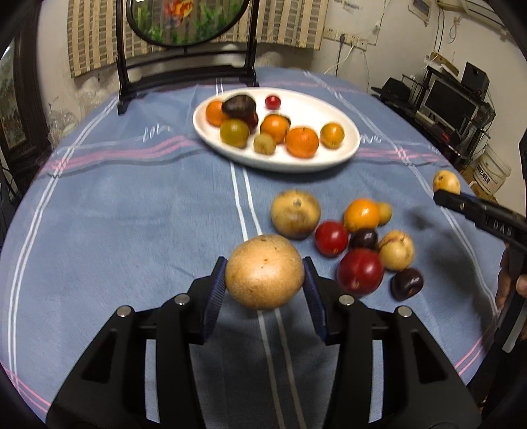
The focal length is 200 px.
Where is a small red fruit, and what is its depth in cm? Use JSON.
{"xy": [332, 234], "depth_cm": 16.1}
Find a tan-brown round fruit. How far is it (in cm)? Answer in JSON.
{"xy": [264, 271], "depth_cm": 9.6}
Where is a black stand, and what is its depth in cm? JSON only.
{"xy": [246, 73], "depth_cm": 45.1}
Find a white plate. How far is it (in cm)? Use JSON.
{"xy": [306, 111], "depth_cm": 35.3}
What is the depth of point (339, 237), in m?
0.16
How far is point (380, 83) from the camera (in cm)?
109.8
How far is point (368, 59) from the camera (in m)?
0.96
